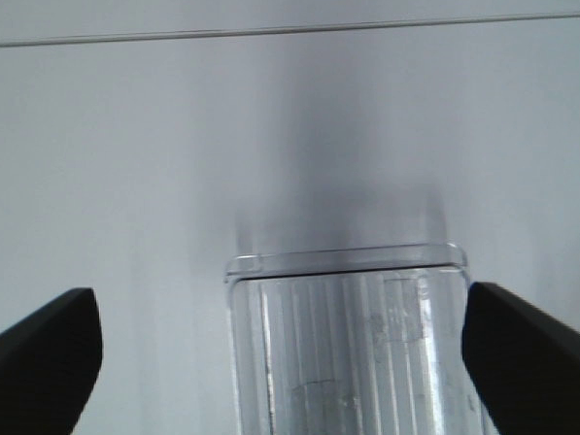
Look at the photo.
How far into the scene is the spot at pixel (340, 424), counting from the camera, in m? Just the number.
0.313
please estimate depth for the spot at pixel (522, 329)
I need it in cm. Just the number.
9.8
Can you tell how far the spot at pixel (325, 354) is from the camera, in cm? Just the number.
31.5
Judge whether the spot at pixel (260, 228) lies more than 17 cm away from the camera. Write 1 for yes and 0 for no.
1
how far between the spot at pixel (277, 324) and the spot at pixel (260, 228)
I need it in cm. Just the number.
6.3
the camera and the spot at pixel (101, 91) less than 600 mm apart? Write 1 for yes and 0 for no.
1
